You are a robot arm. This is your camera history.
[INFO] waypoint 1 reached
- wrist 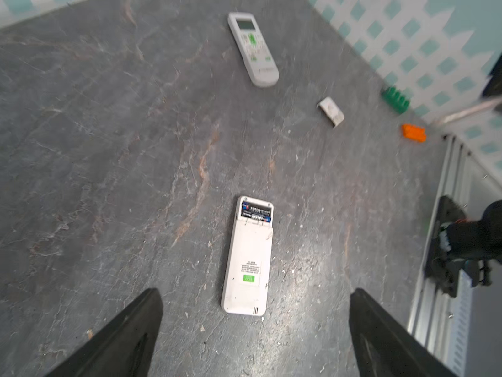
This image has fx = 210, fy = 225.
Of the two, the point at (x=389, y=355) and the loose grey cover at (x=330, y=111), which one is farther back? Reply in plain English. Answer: Of the pair the point at (x=389, y=355) and the loose grey cover at (x=330, y=111), the one farther out is the loose grey cover at (x=330, y=111).
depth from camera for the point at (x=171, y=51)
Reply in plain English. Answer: Relative to the camera, the point at (x=171, y=51) sits at a depth of 34.4 cm.
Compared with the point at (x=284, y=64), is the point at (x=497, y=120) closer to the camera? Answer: No
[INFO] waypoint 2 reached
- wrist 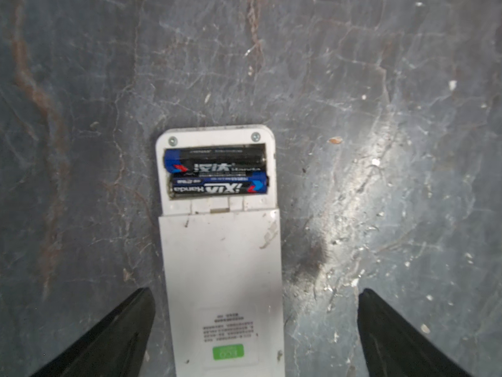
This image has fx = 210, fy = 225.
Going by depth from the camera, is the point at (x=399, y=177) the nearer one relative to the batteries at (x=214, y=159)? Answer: No
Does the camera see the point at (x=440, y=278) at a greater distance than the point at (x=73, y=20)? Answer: Yes
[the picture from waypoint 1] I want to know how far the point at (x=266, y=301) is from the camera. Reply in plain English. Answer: The point at (x=266, y=301) is at a depth of 26.8 cm.
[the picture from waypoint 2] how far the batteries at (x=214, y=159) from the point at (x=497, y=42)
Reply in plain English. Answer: The distance separating the batteries at (x=214, y=159) and the point at (x=497, y=42) is roughly 15.4 cm.
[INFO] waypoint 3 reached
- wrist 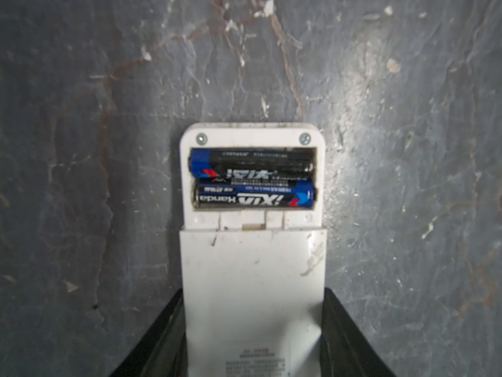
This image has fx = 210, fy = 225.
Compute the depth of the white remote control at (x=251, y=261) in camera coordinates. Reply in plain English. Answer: The white remote control at (x=251, y=261) has a depth from the camera of 7.8 cm.
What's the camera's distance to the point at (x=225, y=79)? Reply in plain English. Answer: The image puts the point at (x=225, y=79) at a depth of 8.1 cm.
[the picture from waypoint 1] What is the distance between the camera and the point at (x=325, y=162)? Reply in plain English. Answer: The z-distance from the camera to the point at (x=325, y=162) is 38.8 cm.
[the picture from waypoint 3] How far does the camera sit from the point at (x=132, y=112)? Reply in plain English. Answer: The scene depth at the point at (x=132, y=112) is 8.2 cm.
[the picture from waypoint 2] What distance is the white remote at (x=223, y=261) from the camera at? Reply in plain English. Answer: From the lens, the white remote at (x=223, y=261) is about 9.9 cm away.
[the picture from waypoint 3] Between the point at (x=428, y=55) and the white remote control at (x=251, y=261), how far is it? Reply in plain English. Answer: The vector from the white remote control at (x=251, y=261) to the point at (x=428, y=55) has a length of 10.6 cm.
